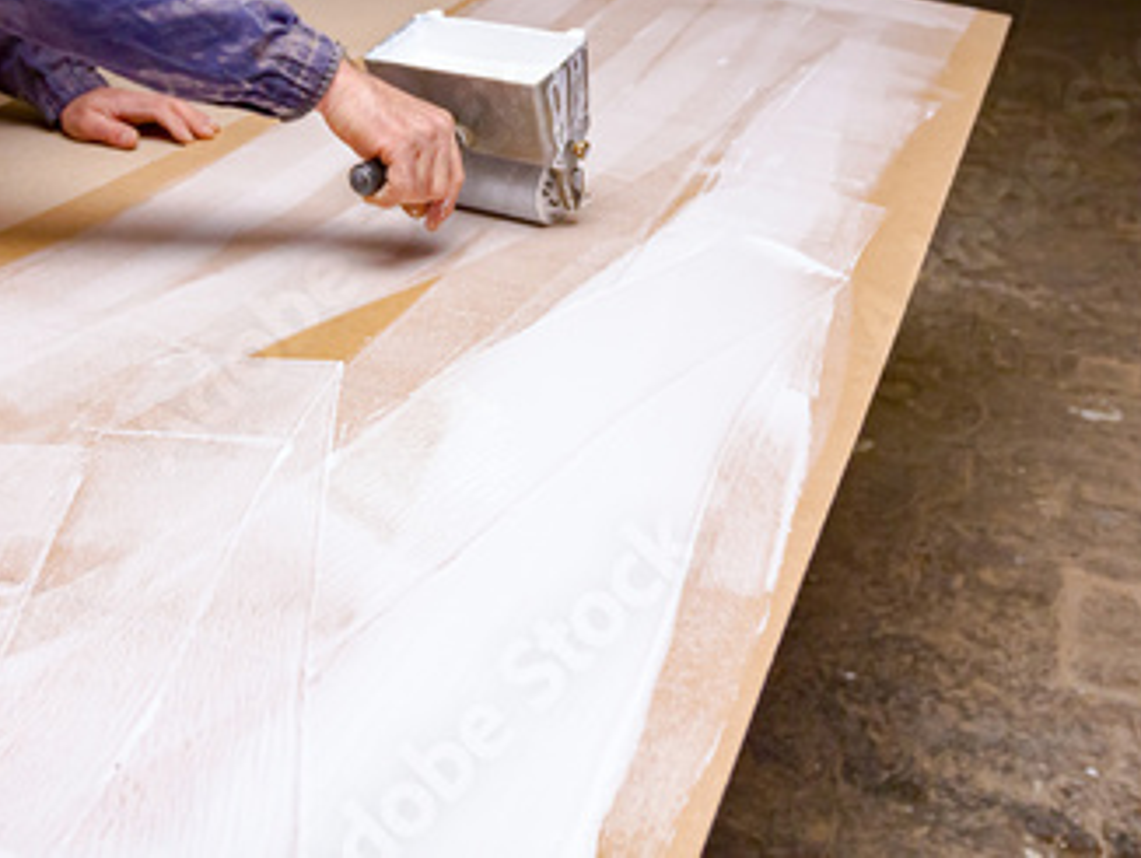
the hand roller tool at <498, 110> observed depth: 2.0 meters
